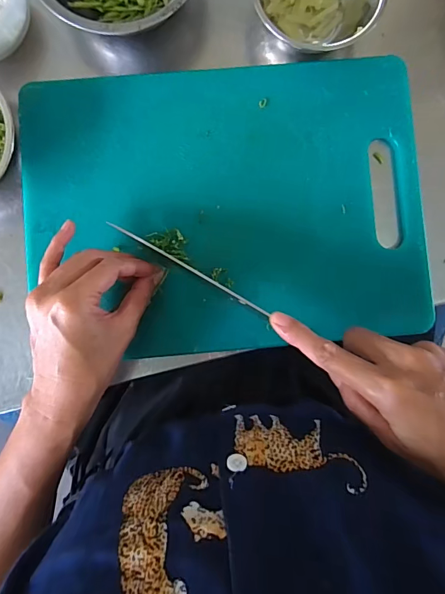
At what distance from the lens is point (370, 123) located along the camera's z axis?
328 mm

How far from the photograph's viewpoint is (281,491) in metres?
0.230

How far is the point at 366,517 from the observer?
0.720 feet

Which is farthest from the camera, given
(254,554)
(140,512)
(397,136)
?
(397,136)

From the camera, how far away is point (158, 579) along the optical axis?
8.27 inches

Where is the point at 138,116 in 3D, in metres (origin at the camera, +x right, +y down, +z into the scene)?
(-0.075, -0.162, 0.333)

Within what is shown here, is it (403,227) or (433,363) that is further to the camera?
(403,227)

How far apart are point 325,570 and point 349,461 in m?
0.061

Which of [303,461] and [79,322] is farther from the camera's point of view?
[79,322]

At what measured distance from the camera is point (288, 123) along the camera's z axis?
0.329m

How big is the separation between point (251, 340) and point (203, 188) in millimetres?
140

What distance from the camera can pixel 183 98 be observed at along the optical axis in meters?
0.330

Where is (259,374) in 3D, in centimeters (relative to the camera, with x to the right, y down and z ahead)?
(3.6, 7.0, 38.8)

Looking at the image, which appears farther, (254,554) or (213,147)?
(213,147)

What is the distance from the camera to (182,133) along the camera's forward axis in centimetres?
33.3

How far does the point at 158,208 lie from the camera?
1.112 feet

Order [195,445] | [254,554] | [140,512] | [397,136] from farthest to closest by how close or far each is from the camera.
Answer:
1. [397,136]
2. [195,445]
3. [140,512]
4. [254,554]

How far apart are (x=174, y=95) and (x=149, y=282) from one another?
6.56 inches

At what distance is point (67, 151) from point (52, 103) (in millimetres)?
46

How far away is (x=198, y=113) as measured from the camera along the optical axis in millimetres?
332

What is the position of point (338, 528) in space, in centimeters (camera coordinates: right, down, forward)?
(5.8, 11.3, 21.4)

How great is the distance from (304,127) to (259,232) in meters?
0.102

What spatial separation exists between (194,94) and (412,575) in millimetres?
354
